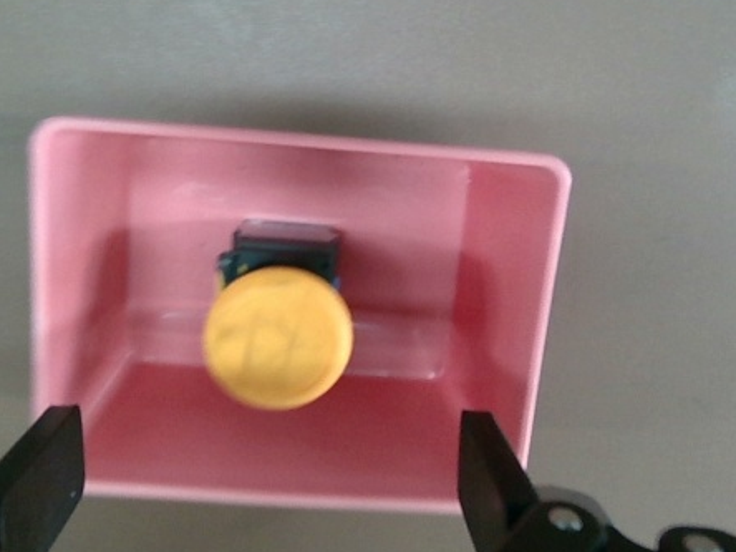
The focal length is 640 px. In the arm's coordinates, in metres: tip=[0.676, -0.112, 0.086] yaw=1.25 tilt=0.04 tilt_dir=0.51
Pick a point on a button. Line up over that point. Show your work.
Button: at (277, 340)
Where the gripper would land: (277, 412)
Offset right in the picture ≈ 0.001 m
Offset up in the picture ≈ 0.020 m
Picture right, in the arm's axes = (cos(yaw), sin(yaw)) = (cos(1.25), sin(1.25)) = (0.315, 0.949)
Picture up, in the arm's axes = (-sin(yaw), cos(yaw)) = (-0.949, 0.315)
Move = offset right * picture right + offset up * picture up = 0.001 * (0.315, 0.949) + 0.020 * (-0.949, 0.315) = (-0.019, 0.007) m
Target = tip + move = (0.676, -0.112) + (-0.019, 0.007) = (0.657, -0.105) m
Length of the move = sqrt((-0.019)^2 + 0.007^2) = 0.02025 m
Lined up to begin with (within 0.02 m)? 0.02025 >= 0.02, so no
